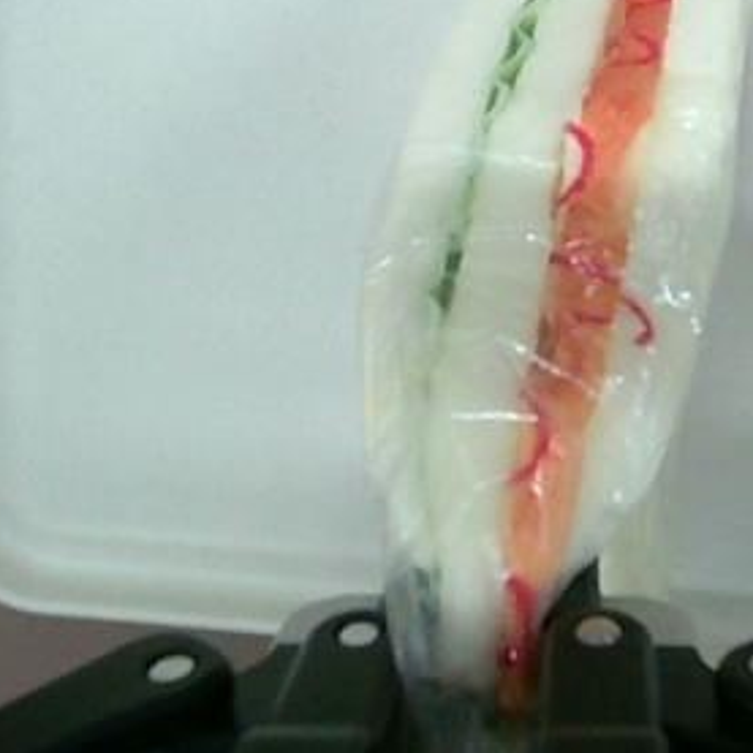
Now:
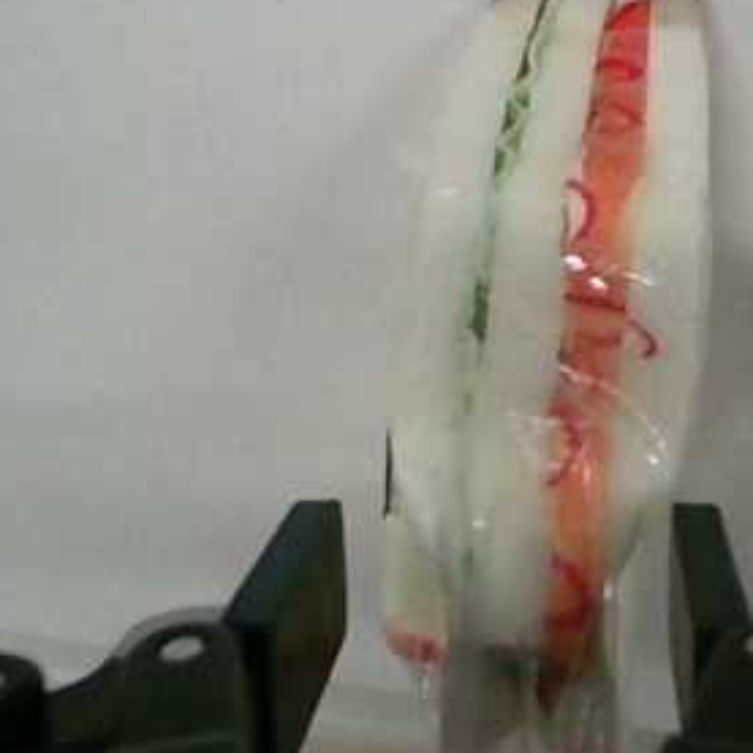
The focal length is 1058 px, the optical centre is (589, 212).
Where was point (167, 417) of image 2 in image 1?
[285, 346]
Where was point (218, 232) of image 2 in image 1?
[323, 182]
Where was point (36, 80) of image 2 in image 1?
[156, 58]
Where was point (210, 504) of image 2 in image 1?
[327, 419]
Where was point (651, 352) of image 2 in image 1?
moved
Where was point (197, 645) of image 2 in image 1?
on the gripper
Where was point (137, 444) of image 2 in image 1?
[260, 371]
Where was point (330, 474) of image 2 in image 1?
hidden
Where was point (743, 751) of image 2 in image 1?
on the gripper
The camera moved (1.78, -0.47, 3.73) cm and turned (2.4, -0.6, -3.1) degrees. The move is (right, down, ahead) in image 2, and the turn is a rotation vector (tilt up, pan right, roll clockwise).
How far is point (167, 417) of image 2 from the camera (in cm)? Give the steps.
Match in image 1: (285, 346)
Lens distortion: small
Corrected for the turn = (285, 346) rotated by (-2.4, 0.6, 3.1) degrees = (287, 374)
Disparity in x = 287 - 167 = 120 px
Pixels from centre = 287 - 589 = -302 px
Depth = (focal length * move right - pixels from centre * move ahead) / disparity = (1058 * 1.78 - (-302) * 3.73) / 120 = (1883.24 - (-1126.46)) / 120 = 3009.7 / 120 = 25.1 cm
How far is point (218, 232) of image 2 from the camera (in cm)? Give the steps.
Match in image 1: (323, 182)
Lens distortion: small
Corrected for the turn = (323, 182) rotated by (-2.4, 0.6, 3.1) degrees = (336, 212)
Disparity in x = 336 - 218 = 118 px
Pixels from centre = 336 - 589 = -253 px
Depth = (focal length * move right - pixels from centre * move ahead) / disparity = (1058 * 1.78 - (-253) * 3.73) / 118 = (1883.24 - (-943.69)) / 118 = 2826.93 / 118 = 24.0 cm
